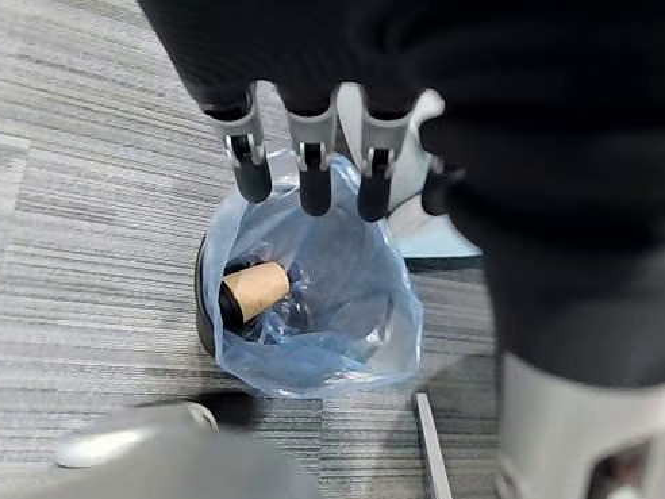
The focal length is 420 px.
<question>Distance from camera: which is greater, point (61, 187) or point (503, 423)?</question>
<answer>Point (61, 187) is farther.</answer>
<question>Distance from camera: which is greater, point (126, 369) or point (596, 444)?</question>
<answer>Point (126, 369) is farther.</answer>
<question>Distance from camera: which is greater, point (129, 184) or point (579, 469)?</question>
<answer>Point (129, 184) is farther.</answer>
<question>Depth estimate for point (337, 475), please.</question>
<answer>599 mm from the camera.</answer>
